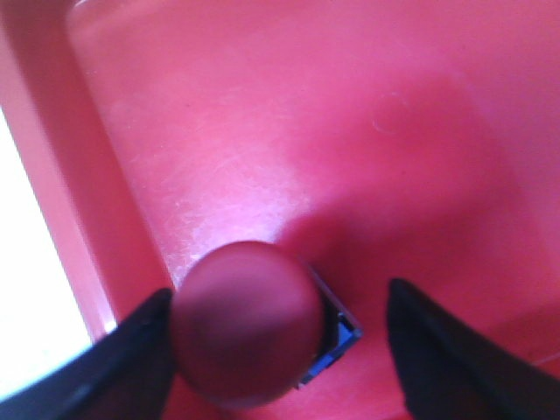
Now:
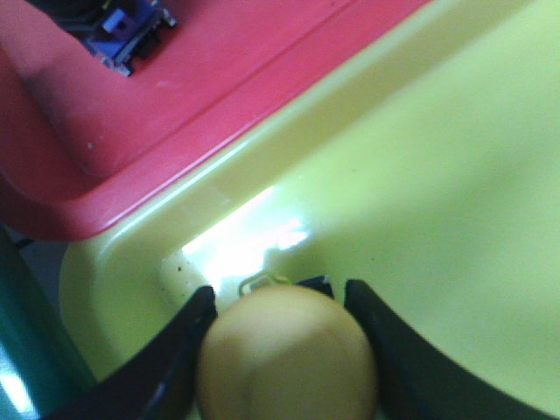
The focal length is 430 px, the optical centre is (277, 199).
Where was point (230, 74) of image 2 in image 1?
hidden
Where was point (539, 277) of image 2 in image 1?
out of view
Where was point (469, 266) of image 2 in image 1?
out of view
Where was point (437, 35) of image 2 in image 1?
out of view
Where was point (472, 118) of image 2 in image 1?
out of view
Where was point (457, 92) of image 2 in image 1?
out of view
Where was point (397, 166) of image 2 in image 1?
out of view
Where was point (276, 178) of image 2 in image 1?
out of view
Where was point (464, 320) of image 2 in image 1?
out of view
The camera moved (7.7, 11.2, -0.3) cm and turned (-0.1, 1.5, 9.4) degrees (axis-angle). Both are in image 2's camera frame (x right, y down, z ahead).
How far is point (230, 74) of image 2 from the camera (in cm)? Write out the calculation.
In image 1: hidden, so can't triangulate
Estimated depth: about 17.5 cm
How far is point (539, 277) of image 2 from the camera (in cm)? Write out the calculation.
In image 1: out of view, so can't triangulate
Estimated depth: about 16.2 cm
